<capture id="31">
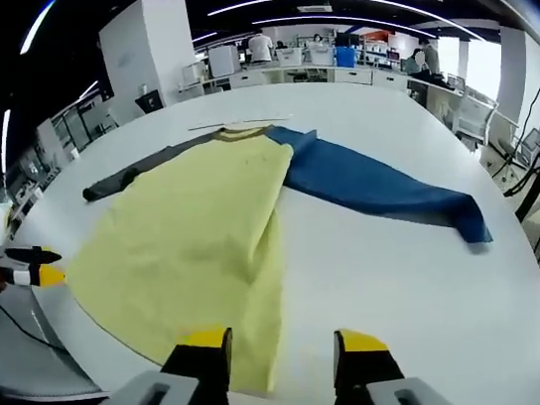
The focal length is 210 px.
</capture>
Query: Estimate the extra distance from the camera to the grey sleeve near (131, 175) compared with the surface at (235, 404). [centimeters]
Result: 28.3
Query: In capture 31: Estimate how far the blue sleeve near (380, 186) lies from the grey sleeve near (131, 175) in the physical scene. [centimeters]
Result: 45.5
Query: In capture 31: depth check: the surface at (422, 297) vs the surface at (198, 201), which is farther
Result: surface at (198, 201)
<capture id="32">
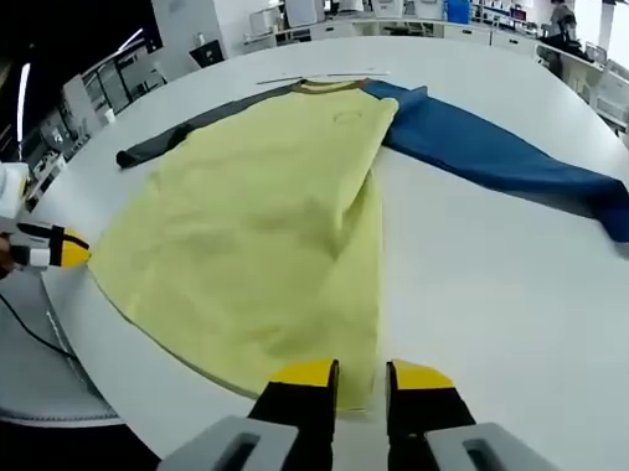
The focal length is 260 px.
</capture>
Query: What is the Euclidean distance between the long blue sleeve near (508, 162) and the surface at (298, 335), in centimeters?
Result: 22.2
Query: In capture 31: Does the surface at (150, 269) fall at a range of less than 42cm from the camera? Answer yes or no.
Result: yes
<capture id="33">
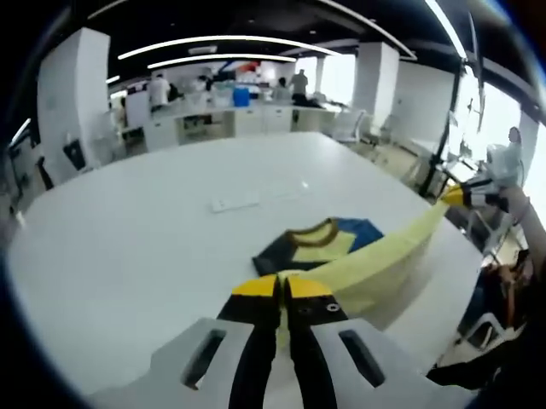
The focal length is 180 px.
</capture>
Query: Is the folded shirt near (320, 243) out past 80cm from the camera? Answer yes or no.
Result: no
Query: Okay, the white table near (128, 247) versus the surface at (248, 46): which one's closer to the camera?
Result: white table near (128, 247)
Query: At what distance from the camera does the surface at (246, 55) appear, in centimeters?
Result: 469.9
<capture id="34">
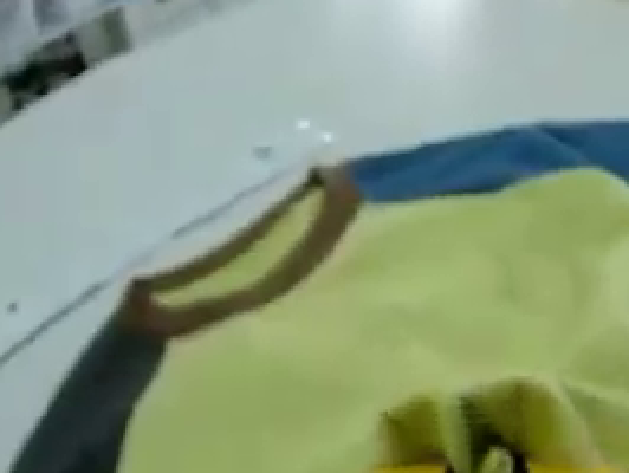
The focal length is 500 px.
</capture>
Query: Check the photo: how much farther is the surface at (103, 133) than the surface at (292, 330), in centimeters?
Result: 27.0
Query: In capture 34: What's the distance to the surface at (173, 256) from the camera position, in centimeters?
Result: 27.1
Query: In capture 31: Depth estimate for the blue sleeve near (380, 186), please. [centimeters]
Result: 23.7
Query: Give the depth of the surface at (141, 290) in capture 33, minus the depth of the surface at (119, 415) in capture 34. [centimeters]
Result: 4.4
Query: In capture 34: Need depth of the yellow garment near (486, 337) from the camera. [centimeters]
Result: 17.4
